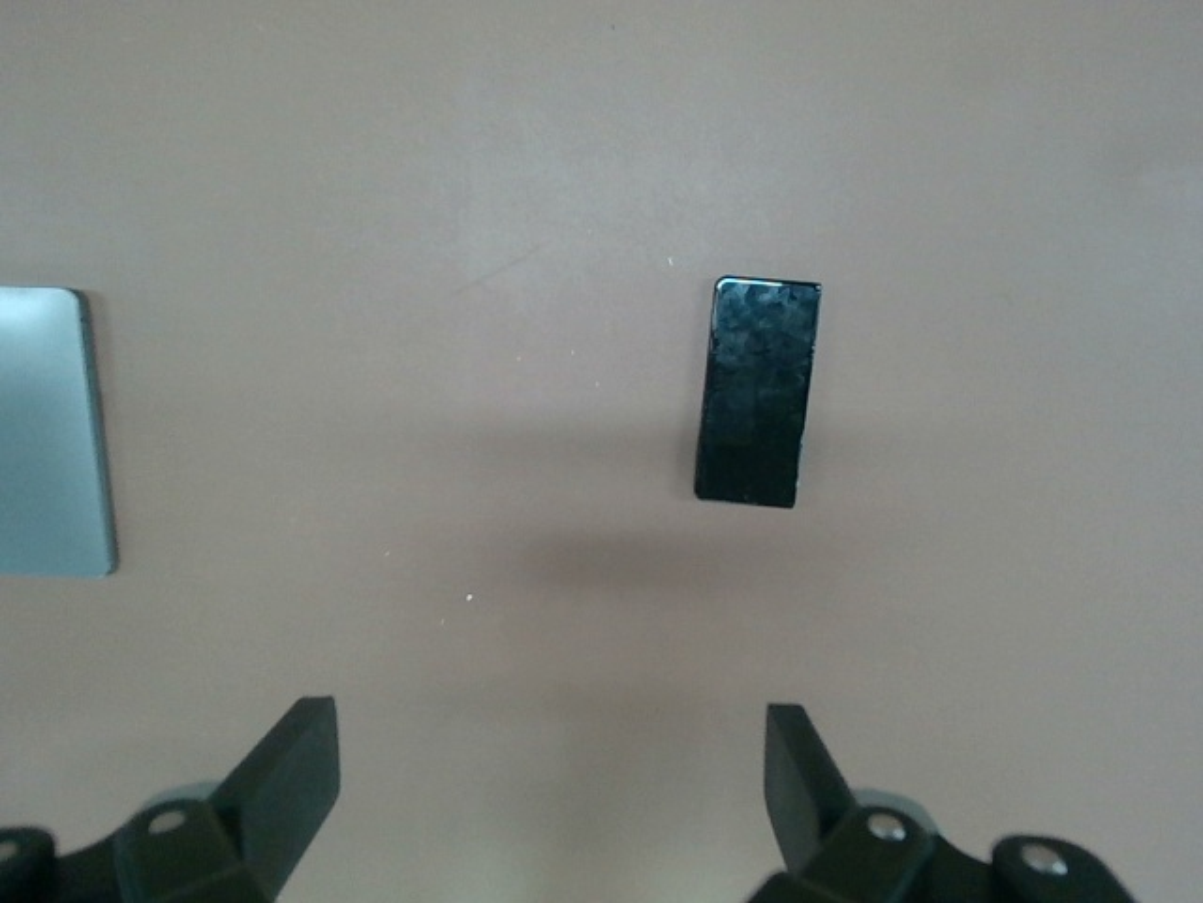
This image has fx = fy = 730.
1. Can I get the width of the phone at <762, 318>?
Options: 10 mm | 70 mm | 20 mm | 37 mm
70 mm
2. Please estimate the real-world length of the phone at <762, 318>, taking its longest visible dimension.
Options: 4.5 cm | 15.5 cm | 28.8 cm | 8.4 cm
15.5 cm
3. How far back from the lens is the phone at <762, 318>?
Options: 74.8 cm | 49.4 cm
49.4 cm
